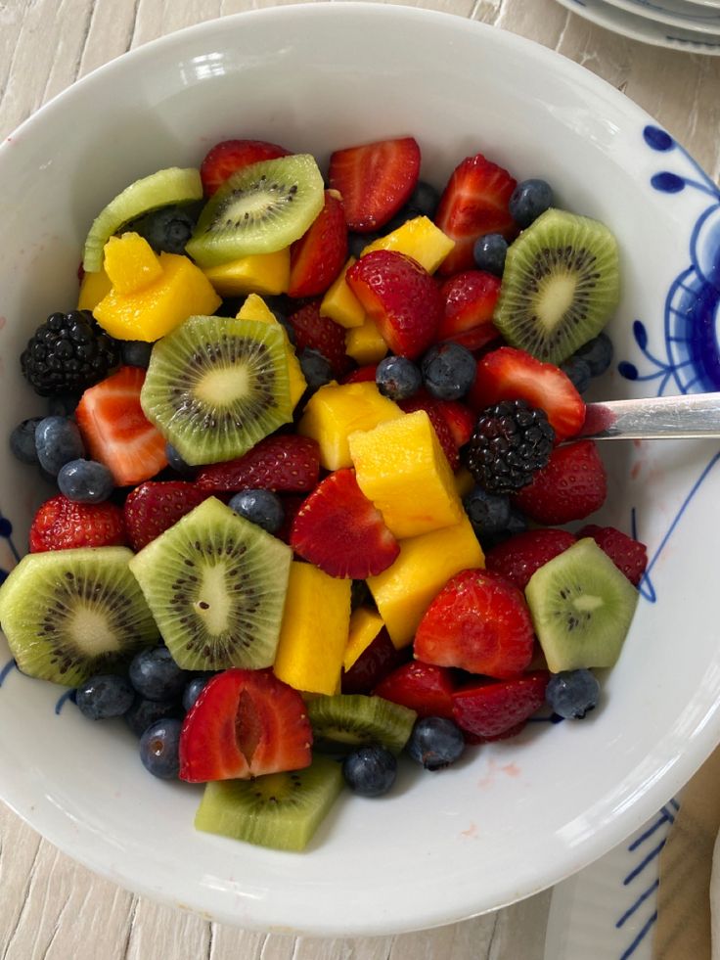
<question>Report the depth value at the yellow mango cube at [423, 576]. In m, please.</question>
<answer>0.376</answer>
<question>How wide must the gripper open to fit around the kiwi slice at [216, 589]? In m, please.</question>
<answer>0.042</answer>
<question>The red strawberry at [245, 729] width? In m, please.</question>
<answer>0.033</answer>
